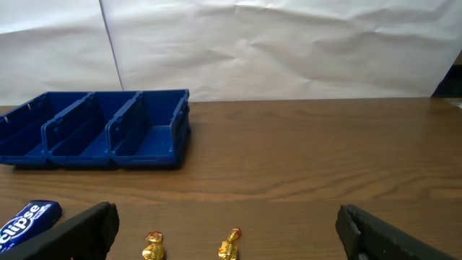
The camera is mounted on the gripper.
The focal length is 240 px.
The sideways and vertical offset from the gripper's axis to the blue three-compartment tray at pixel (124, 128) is 0.178 m to the left and 0.105 m down.
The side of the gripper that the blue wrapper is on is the left.
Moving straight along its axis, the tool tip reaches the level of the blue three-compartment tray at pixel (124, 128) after 0.268 m.
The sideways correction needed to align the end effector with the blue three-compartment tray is 0.178 m to the left.
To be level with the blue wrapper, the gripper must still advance 0.118 m.
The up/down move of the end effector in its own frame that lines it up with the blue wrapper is 0.145 m down.
